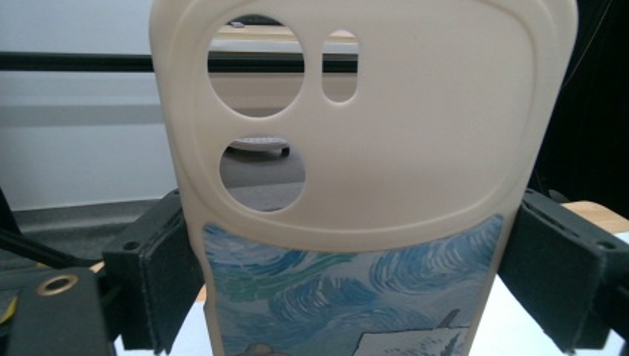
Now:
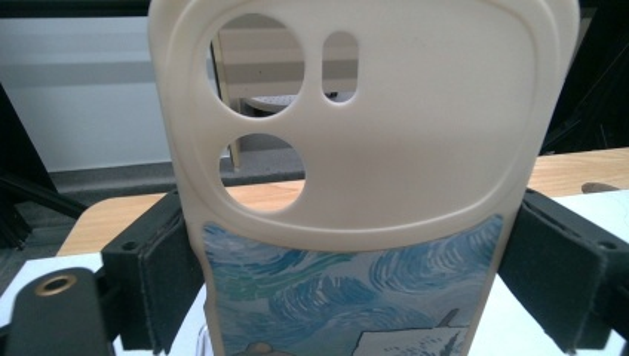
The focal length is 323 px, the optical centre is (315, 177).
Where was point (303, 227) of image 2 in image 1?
moved
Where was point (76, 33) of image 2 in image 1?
[53, 78]
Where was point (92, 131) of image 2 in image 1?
[61, 170]
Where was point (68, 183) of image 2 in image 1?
[29, 222]
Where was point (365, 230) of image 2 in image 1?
moved
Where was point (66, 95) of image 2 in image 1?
[36, 136]
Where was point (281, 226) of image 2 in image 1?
moved
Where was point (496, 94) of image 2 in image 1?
moved
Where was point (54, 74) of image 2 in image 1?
[26, 116]
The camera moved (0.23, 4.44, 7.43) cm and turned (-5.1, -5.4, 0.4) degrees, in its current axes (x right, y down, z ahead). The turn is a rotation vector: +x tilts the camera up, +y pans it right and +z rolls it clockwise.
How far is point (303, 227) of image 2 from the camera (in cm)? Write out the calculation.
Same point in image 1: it moved, so can't triangulate
Estimated depth ≈ 6.8 cm
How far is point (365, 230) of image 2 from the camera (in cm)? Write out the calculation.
Same point in image 1: it moved, so can't triangulate
Estimated depth ≈ 7.0 cm
